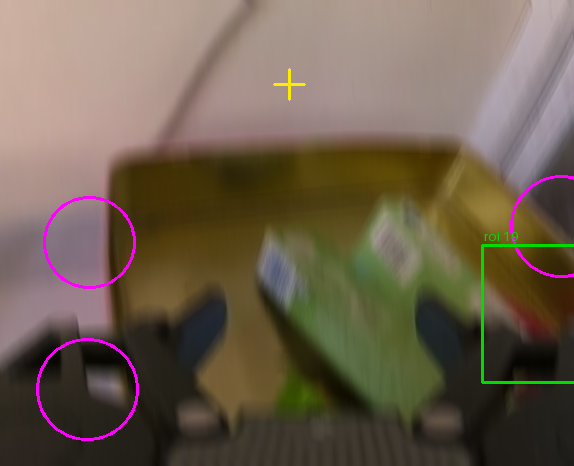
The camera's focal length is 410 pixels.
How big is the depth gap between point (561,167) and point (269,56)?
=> Around 5.0 in.
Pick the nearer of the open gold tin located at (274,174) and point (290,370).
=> Point (290,370).
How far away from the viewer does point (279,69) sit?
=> Around 11.5 in.
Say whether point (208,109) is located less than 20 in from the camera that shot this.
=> Yes.
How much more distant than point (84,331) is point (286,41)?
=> Around 2.1 in.
